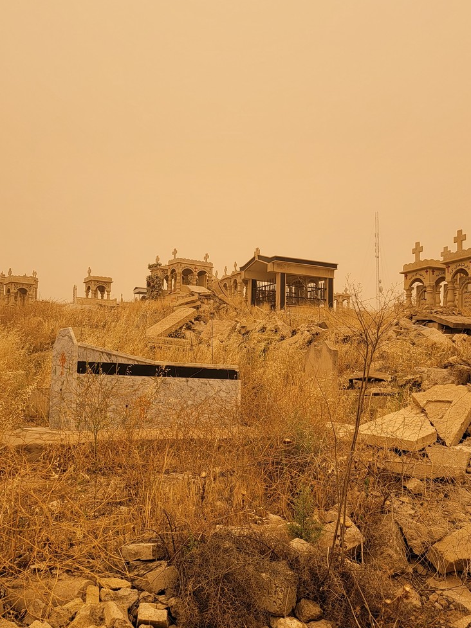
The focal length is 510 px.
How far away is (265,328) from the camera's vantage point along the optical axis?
1305 centimetres

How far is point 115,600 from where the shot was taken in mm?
2831

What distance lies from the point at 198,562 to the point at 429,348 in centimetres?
828

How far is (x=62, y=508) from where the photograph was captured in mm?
3542

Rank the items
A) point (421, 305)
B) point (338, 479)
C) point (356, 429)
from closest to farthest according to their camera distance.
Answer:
point (356, 429) < point (338, 479) < point (421, 305)

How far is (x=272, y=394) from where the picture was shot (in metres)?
6.33

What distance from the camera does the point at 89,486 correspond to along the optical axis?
12.9 ft

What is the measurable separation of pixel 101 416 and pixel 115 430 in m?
0.25

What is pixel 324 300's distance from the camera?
79.8ft

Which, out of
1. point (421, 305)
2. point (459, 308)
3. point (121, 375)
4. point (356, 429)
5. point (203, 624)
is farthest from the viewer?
point (459, 308)

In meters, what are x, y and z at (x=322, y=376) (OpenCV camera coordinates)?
(1.34, 0.98, 7.87)

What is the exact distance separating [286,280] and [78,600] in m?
21.0

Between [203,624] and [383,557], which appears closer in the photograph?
[203,624]

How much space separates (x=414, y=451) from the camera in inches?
194

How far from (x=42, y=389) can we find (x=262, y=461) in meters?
3.26

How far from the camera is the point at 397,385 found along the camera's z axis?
782 cm

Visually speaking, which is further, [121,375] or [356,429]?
[121,375]

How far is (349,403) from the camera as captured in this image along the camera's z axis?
259 inches

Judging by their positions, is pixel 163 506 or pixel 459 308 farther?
pixel 459 308

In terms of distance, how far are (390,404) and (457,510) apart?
8.98 feet

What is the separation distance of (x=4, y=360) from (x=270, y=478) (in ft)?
14.5

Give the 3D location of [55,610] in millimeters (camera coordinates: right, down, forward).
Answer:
(-969, 1598, 2675)

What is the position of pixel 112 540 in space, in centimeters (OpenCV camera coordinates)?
(-81, 151, 331)
